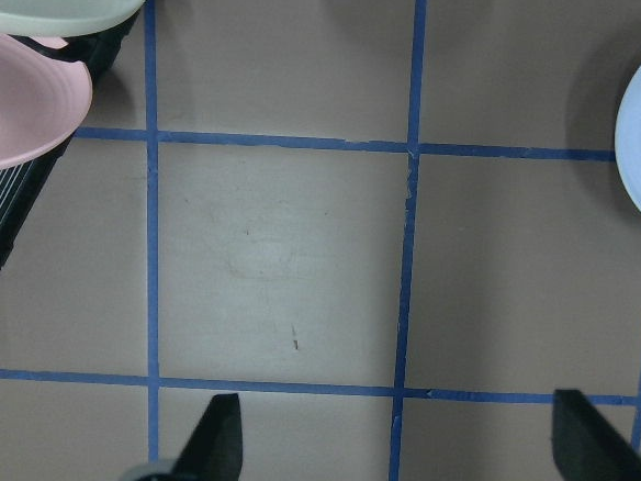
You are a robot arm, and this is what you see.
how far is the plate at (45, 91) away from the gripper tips 410 millimeters
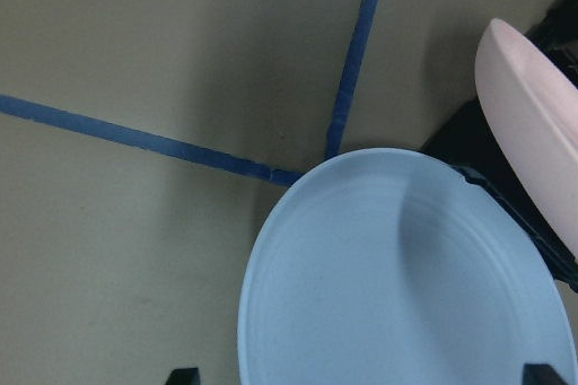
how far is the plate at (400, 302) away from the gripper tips 141 millimeters
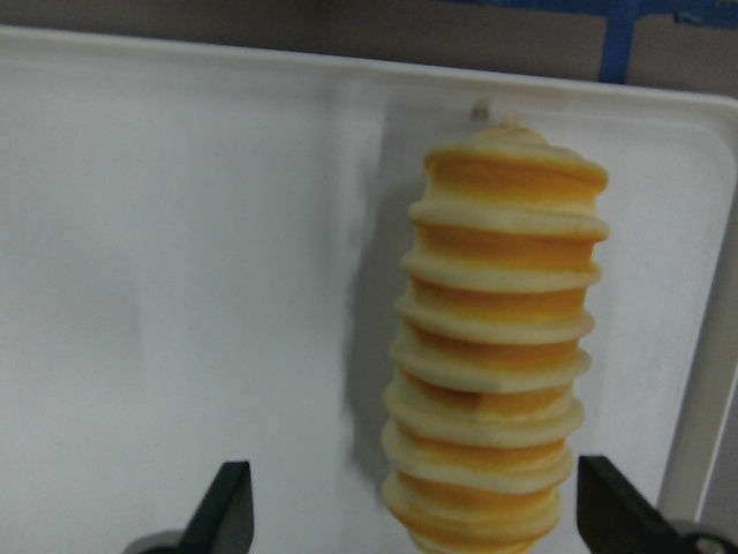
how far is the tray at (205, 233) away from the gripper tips 106 millimeters
